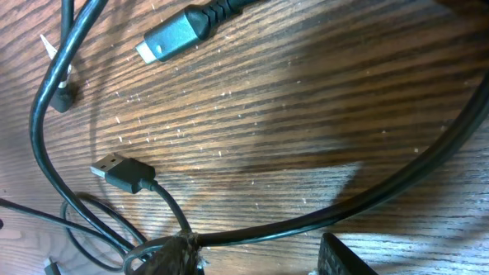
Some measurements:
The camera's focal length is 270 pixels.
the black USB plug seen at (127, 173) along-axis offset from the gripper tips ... 4.0 centimetres.
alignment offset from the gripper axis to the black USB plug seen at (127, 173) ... Left 6.5 centimetres, up 0.5 centimetres.
